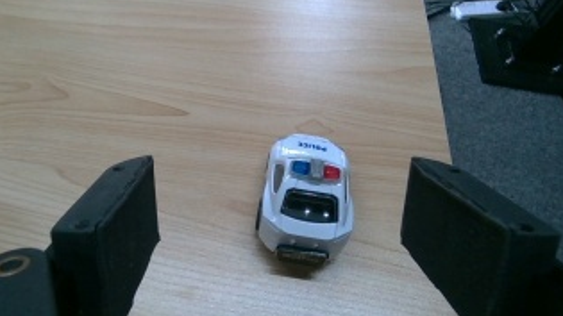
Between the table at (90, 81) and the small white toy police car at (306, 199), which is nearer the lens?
small white toy police car
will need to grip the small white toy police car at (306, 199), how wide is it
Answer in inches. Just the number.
1.5
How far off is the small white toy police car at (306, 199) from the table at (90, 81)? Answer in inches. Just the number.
6.1
